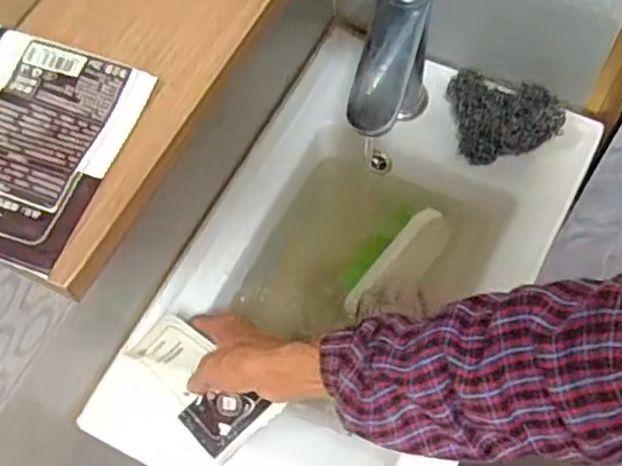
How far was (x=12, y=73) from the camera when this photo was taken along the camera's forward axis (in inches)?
13.11

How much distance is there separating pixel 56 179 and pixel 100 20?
0.286 ft

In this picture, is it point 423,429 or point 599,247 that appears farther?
point 599,247

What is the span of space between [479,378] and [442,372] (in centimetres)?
2.8

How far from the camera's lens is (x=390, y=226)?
73.1cm

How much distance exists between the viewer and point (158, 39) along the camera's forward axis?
1.118 ft

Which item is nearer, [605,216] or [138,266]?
[138,266]

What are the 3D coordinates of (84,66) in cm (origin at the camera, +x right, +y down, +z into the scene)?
(-10.4, -7.5, 33.1)

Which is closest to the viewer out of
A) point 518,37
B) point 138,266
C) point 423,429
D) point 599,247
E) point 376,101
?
point 423,429

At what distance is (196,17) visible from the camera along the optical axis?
0.349 metres

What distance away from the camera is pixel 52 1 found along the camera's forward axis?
0.352 m

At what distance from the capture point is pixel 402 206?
72.6cm

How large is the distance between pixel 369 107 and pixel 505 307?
214mm

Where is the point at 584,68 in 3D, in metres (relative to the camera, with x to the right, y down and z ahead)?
(0.261, -0.155, 0.671)

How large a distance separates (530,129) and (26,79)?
0.463m

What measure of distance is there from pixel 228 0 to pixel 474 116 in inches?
14.10

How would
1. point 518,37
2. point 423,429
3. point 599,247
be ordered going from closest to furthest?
point 423,429 → point 518,37 → point 599,247

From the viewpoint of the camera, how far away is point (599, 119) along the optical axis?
70.2 centimetres

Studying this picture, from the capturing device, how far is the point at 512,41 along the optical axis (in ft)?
2.252

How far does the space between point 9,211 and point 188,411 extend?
0.325m

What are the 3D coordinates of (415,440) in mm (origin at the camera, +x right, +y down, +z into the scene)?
(69, 138, 445)

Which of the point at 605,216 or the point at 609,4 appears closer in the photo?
the point at 609,4

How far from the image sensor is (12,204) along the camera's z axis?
30.1 centimetres
